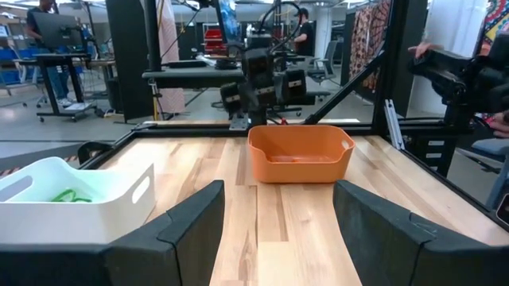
(1) How far is the white basket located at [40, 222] beyond where the jaws currently end, along the gripper axis?
(A) 17 centimetres
(B) 29 centimetres
Solution: A
(2) side-to-side offset of the white basket from fingertips
(A) right: 28 centimetres
(B) left: 28 centimetres
Solution: B
(3) Gripper frame: the white basket's up/down offset from the tool axis?
(A) up: 14 centimetres
(B) down: 14 centimetres
Solution: B
